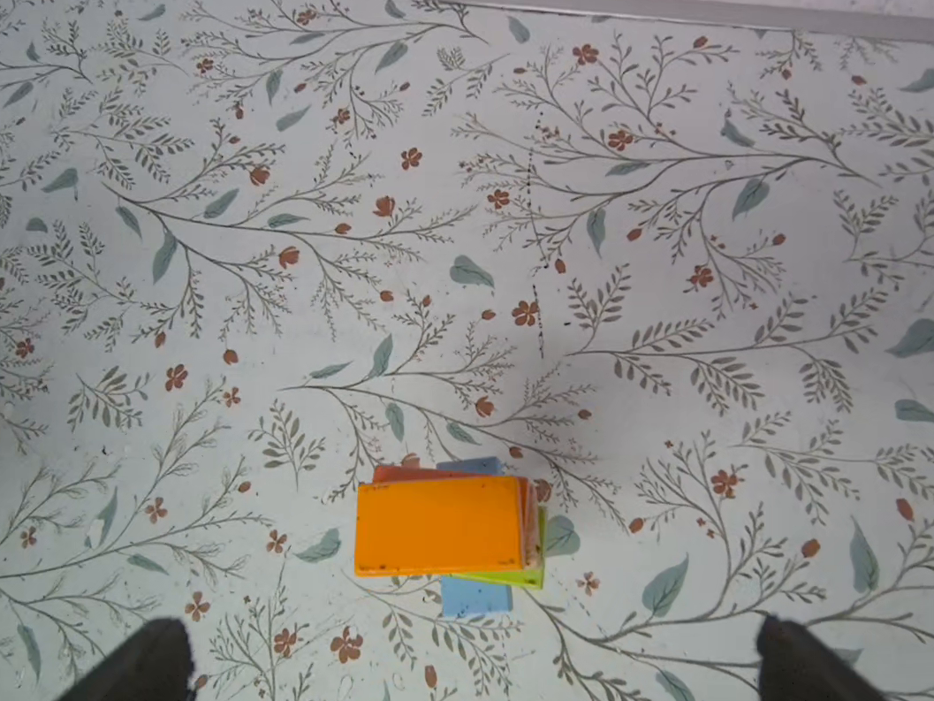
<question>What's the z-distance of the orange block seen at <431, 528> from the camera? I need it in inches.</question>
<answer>Its depth is about 8.0 in.</answer>
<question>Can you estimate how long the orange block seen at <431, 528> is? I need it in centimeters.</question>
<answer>Estimated 5.8 cm.</answer>
